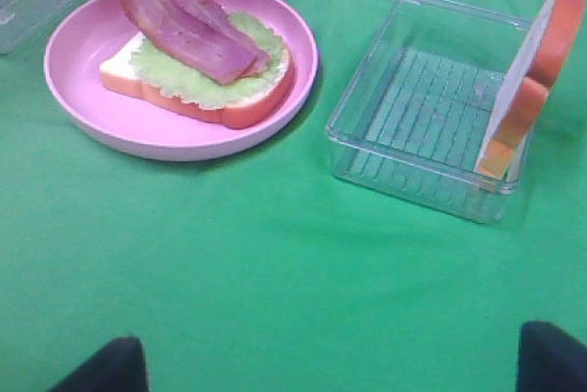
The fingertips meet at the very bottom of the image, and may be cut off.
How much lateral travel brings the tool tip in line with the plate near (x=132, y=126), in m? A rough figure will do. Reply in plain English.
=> From here, 0.13m left.
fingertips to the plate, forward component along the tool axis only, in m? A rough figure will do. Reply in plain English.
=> About 0.38m.
